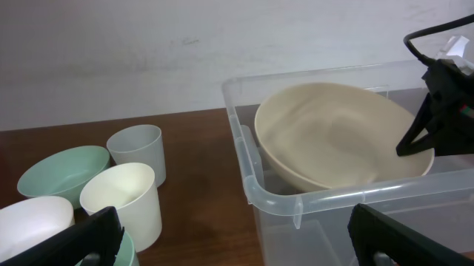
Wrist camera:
hmm, the cup seen at (135, 140)... left of my hand or right?
That's left.
Advance the TCP 10 cm along its approach direction: would it remain short of the cup seen at (135, 140)?
yes
